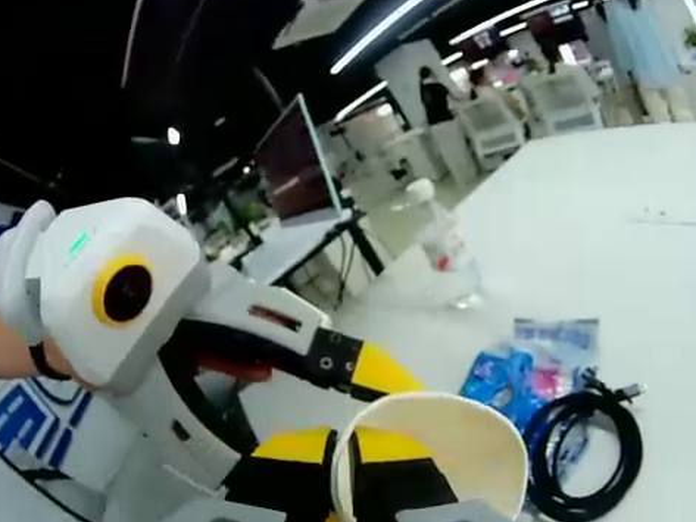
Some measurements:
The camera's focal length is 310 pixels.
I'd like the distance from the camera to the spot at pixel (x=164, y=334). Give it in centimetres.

11.6 centimetres

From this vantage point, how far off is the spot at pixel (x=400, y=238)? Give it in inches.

114.6 inches

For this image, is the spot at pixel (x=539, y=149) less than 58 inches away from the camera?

Yes

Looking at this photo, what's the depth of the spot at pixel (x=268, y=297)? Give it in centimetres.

14.1 centimetres

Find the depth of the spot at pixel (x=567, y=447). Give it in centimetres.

16.1 centimetres

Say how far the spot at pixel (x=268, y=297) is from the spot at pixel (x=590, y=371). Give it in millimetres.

253 millimetres

